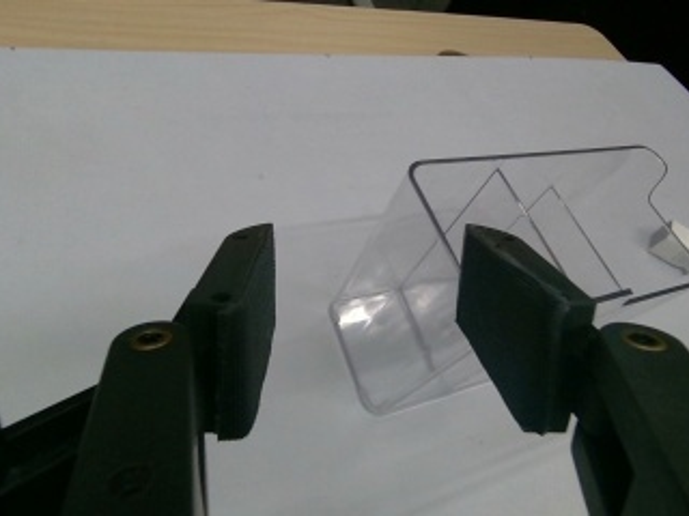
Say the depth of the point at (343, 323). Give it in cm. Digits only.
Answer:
23.1
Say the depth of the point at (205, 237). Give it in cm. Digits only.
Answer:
23.6
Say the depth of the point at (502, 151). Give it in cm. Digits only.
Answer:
34.3
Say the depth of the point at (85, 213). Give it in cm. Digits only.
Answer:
22.3
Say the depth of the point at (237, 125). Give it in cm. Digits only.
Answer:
28.2
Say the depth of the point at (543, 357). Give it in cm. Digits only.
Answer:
7.7
